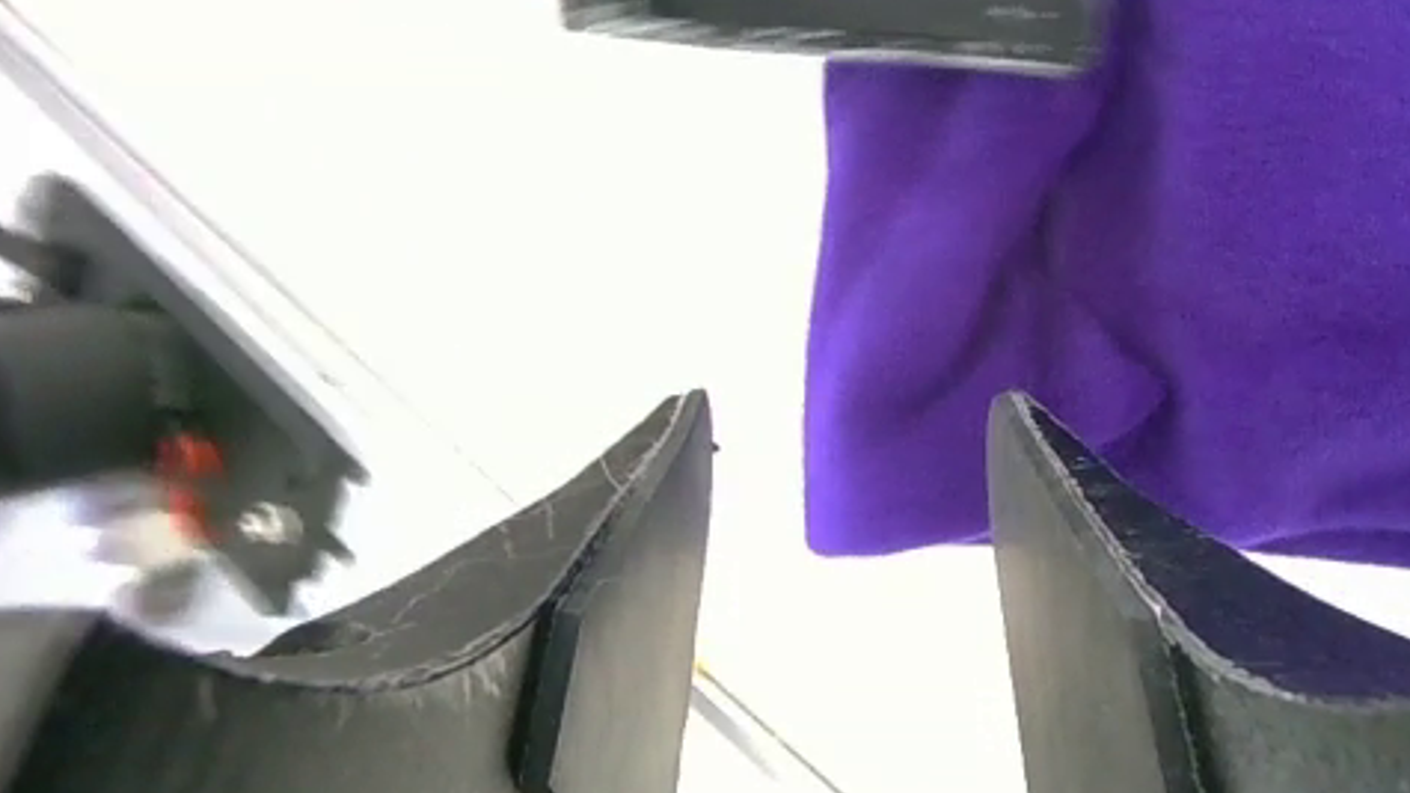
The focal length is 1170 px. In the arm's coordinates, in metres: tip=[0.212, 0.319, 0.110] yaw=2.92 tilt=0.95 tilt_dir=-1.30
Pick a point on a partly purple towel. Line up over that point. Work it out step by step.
Partly purple towel: at (1390, 247)
Where the gripper would land: (1077, 356)
Offset right in the picture ≈ 0.052 m
Offset up in the picture ≈ 0.021 m
Picture right, in the arm's axes = (cos(yaw), sin(yaw)) = (cos(2.92), sin(2.92)) = (-0.976, 0.220)
Picture up, in the arm's axes = (-sin(yaw), cos(yaw)) = (-0.220, -0.976)
Move = offset right × picture right + offset up × picture up = 0.052 × (-0.976, 0.220) + 0.021 × (-0.220, -0.976) = (-0.055, -0.009) m
Target = tip + move = (0.212, 0.319) + (-0.055, -0.009) = (0.157, 0.310) m
Distance to move = √((-0.055)² + (-0.009)²) = 0.056 m
Lined up to begin with (within 0.02 m)? 0.056 ≥ 0.02, so no
